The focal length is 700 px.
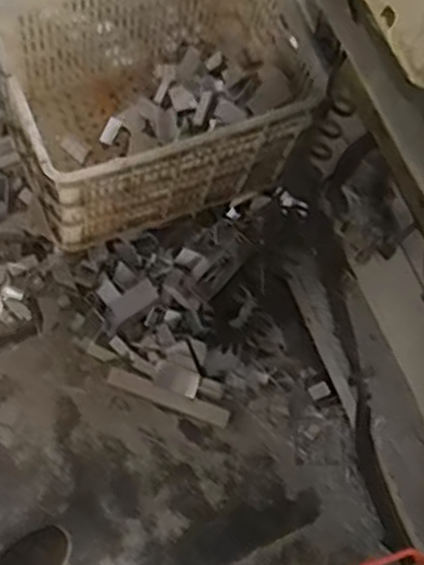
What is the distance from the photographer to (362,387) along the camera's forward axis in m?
1.276

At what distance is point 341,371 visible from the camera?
1346mm

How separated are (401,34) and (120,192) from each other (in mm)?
600

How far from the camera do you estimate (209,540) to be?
4.269ft

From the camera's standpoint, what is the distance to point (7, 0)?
1167mm

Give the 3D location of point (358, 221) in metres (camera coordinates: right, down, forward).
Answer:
(0.241, -0.095, 1.207)

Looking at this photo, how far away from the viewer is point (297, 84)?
1264 millimetres

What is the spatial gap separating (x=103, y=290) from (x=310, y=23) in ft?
2.032

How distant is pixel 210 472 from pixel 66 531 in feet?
1.019

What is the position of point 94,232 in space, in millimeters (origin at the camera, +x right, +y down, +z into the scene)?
(-212, -85, 1269)

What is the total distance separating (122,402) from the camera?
1.409 m

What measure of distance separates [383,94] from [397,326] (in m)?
0.653

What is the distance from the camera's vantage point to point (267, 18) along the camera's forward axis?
1301 mm

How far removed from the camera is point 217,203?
1.378m

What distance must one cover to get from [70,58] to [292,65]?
394 mm

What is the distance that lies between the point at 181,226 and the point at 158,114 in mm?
211

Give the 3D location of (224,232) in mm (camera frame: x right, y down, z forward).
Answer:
(22, -93, 1418)

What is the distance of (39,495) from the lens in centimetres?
131.4
